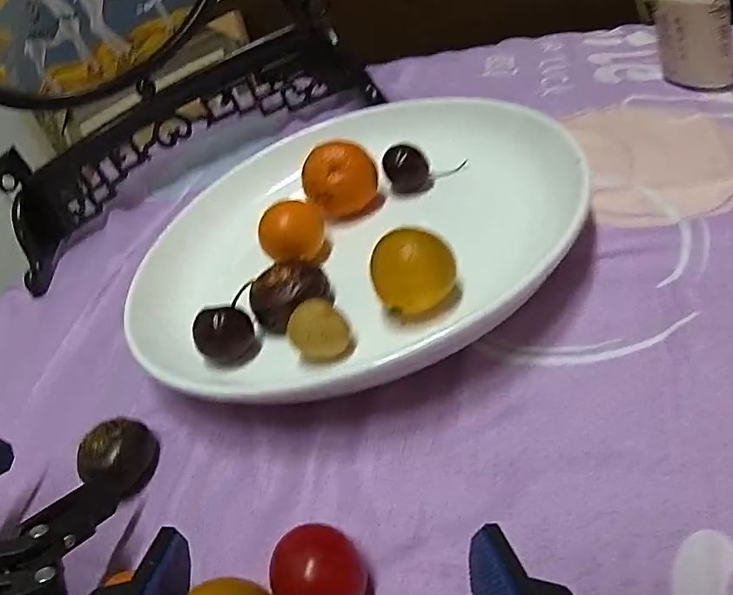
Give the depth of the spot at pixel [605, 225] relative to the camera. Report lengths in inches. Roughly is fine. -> The depth is 10 in.
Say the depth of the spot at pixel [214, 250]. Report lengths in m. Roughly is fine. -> Roughly 0.34 m.
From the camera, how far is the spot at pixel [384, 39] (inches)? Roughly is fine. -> Somewhere near 42 in.
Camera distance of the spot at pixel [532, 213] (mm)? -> The depth is 260 mm.
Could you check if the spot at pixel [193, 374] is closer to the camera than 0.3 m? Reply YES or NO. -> YES
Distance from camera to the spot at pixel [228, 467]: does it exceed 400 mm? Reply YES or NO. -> NO
